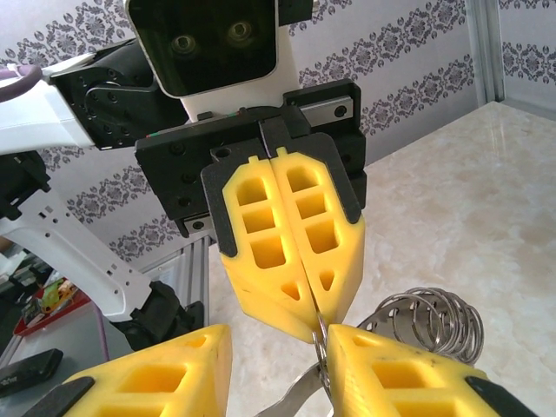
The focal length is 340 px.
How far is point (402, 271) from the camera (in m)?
0.50
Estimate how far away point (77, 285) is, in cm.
43.3
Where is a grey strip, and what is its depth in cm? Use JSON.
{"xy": [413, 29], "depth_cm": 67.8}
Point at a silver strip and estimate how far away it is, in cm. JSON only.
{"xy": [321, 113], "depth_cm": 15.8}
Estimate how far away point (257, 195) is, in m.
0.13
